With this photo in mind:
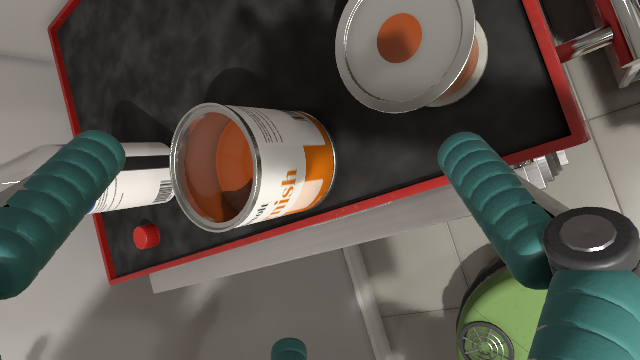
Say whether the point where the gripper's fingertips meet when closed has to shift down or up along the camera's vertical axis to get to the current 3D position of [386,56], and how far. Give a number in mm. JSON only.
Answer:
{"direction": "up", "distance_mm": 101}

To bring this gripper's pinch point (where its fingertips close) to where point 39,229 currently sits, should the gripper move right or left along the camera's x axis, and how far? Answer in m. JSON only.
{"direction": "left", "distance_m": 0.042}

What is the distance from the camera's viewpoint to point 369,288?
1476 millimetres

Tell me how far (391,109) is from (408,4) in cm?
6.9

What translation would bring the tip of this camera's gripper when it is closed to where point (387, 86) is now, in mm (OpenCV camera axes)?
(57, -81, 148)

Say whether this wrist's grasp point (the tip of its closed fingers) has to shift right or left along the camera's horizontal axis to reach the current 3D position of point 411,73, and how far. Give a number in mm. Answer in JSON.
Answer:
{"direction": "right", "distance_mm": 71}

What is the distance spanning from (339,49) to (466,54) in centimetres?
9.2

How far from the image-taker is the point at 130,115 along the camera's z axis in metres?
0.595

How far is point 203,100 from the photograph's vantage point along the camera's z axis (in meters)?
0.503

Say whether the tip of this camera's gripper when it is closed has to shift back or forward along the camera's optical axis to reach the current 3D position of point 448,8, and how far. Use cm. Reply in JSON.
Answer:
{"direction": "forward", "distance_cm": 12.1}

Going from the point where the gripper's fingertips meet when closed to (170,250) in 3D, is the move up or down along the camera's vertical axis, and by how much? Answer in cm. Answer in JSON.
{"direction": "down", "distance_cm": 8.4}

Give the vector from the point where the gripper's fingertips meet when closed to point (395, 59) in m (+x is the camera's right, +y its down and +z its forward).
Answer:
(0.062, -0.098, 0.143)

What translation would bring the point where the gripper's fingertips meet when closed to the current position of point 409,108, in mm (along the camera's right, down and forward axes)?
(70, -64, 139)

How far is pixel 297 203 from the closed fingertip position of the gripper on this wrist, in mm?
244

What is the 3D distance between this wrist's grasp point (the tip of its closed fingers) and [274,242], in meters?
0.379

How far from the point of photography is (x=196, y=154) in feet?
1.263

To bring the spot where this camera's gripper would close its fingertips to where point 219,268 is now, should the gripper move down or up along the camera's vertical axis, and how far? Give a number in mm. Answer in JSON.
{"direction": "down", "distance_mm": 108}

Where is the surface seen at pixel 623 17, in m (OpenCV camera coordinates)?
(0.239, -0.128, 0.316)

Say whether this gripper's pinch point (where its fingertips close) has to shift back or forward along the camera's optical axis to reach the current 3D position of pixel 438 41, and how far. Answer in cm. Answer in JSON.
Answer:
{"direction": "forward", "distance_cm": 12.6}
